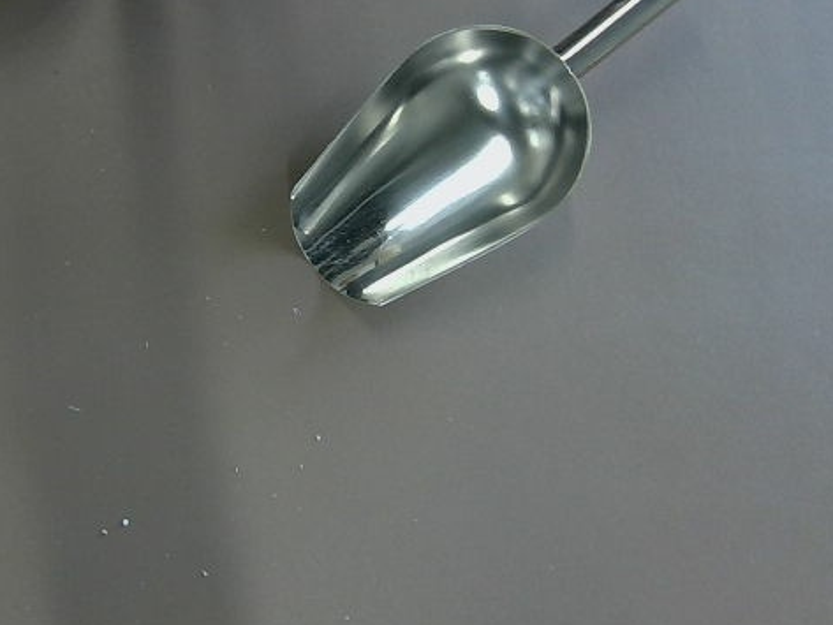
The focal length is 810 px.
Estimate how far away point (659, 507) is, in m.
0.397
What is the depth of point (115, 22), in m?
0.415
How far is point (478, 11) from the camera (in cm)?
41.6
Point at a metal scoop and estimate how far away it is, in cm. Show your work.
Pixel: (448, 168)
Edge pixels: (461, 28), (582, 164)
Size in pixels = sqrt((582 - 461)**2 + (164 - 28)**2) = 182 px
Real size ~ 8.3 cm
Depth = focal length * real size / size in pixels = 810 * 8.3 / 182 = 36.9 cm
